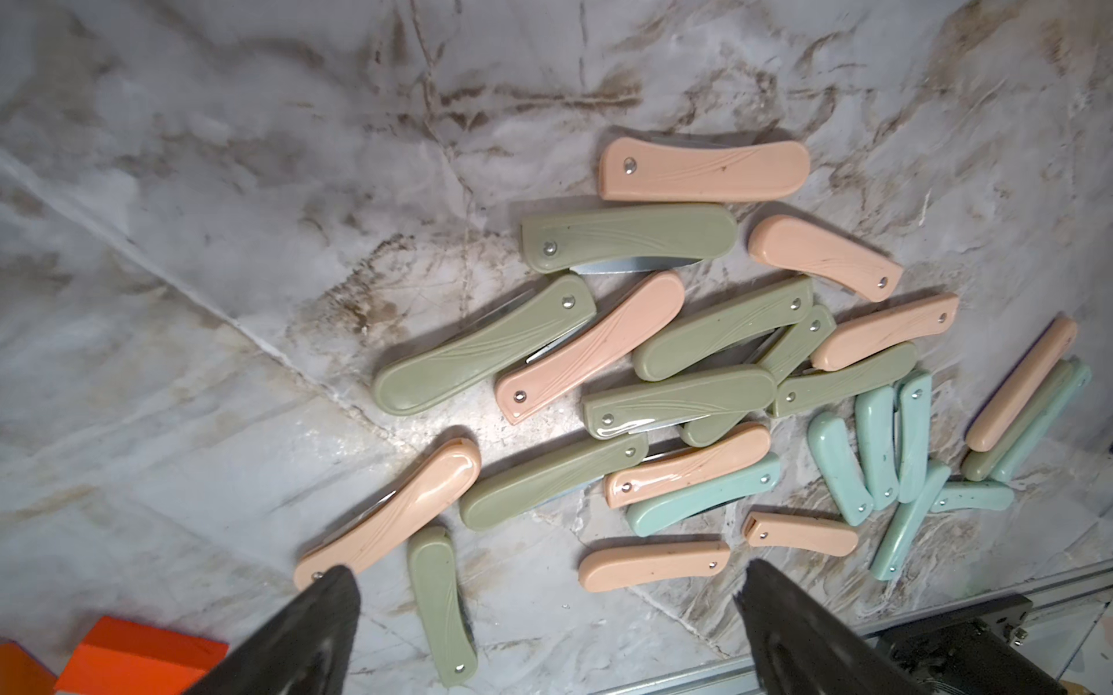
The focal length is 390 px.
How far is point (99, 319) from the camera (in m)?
0.13
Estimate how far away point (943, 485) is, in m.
0.29
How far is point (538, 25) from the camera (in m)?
0.14
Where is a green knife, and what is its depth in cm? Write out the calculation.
Location: (519, 488)
Opposite edges: (460, 515), (645, 434)
Size in pixels = sqrt((645 - 460)^2 + (515 - 434)^2) = 202 px
True size ≈ 9.6 cm
Distance = focal length * true size / size in pixels = 390 * 9.6 / 202 = 18.5 cm
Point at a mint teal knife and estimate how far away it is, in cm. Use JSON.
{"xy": [651, 515], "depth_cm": 21.4}
